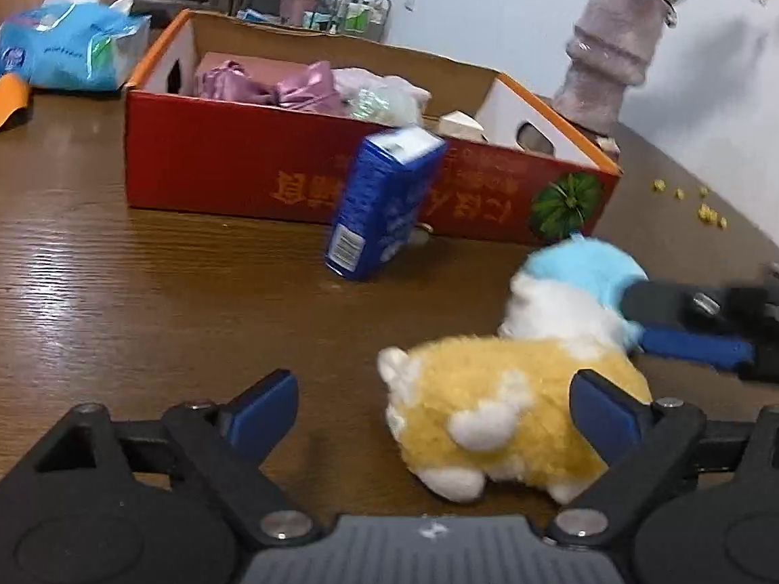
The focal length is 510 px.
If y counts upward from the bottom of the image, does min(y of the tissue pack, y of the light blue plush near column 581, row 265) equal the y of the tissue pack? No
If the arm must stay on the far side of the light blue plush near column 581, row 265 from the tissue pack, which side of the light blue plush near column 581, row 265 should it be on, right or left? Right
To nest the tissue pack onto the yellow-and-white plush near column 493, row 423, which horizontal direction must the tissue pack move as the camera sees it: right or left? Right
